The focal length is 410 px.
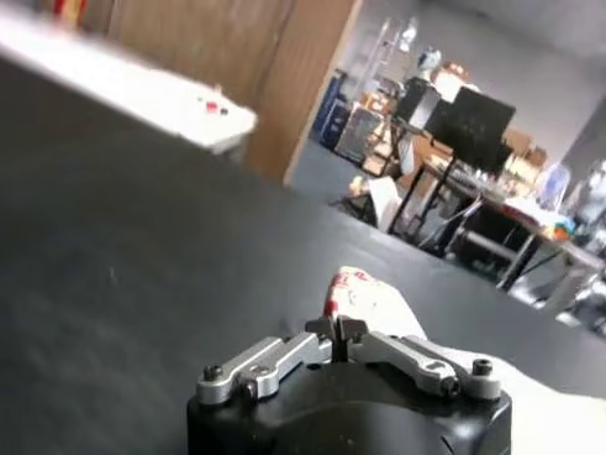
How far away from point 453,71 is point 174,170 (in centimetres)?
696.8

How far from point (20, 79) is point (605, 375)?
818 millimetres

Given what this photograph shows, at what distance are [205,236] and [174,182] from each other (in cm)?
11.0

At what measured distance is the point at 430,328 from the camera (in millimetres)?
392

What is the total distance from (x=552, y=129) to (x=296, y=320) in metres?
7.801

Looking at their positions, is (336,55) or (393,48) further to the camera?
(393,48)

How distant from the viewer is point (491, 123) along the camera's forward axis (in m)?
2.062

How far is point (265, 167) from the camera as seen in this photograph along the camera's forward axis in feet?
3.710

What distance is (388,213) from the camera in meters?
3.426

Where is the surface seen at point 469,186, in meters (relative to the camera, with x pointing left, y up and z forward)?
(-1.002, 0.248, 2.396)

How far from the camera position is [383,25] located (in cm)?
662.2

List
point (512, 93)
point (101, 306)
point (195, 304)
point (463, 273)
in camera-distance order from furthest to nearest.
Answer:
point (512, 93), point (463, 273), point (195, 304), point (101, 306)

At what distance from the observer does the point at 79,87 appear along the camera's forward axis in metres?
0.604

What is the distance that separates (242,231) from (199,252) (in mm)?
76

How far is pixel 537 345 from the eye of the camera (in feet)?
1.539

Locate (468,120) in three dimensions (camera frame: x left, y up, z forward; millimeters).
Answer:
(-881, 568, 2121)

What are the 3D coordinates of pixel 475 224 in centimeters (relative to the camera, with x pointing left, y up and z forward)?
(-164.8, 2.9, 379.5)

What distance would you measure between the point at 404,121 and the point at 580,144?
536.5cm

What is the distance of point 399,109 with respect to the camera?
9.936ft

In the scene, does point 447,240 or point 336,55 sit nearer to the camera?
point 336,55

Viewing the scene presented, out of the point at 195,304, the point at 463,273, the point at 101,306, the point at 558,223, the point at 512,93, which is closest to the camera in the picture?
the point at 101,306

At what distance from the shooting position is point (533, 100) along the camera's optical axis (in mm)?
6543

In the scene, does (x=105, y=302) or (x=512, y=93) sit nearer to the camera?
(x=105, y=302)
